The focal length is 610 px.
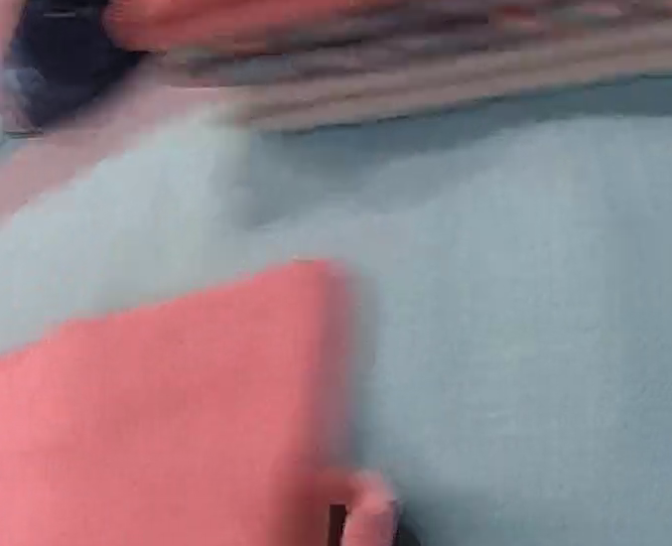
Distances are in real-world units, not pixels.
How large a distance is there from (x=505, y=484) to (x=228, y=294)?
100 millimetres

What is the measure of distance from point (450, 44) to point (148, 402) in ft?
0.45

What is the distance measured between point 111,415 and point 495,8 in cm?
16.6

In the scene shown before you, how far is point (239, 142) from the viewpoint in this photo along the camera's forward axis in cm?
22.0

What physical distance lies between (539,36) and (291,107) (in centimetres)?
8.2

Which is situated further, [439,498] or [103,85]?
[103,85]

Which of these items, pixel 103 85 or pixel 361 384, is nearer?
pixel 361 384

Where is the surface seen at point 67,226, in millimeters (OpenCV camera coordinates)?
(-130, -26, 277)

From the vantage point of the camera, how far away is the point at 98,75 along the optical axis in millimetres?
334

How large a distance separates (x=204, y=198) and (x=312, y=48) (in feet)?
0.22

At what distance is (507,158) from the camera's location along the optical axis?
0.15m

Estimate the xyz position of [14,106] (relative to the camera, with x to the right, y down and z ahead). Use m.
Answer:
(-0.260, -0.143, 0.436)

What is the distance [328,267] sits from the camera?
0.538 ft

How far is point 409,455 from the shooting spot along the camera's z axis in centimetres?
12.8

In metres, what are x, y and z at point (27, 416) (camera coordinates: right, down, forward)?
(-0.121, 0.052, 0.211)

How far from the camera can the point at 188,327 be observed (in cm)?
18.1

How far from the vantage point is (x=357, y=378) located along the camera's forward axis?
0.14 m

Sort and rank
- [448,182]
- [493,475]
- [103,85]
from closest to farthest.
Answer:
[493,475]
[448,182]
[103,85]

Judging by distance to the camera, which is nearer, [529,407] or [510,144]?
[529,407]

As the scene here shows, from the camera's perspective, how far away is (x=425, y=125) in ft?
0.58

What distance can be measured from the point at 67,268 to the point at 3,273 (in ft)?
0.27

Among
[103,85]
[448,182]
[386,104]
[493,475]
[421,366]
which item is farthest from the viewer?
[103,85]

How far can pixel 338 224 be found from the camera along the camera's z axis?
173mm
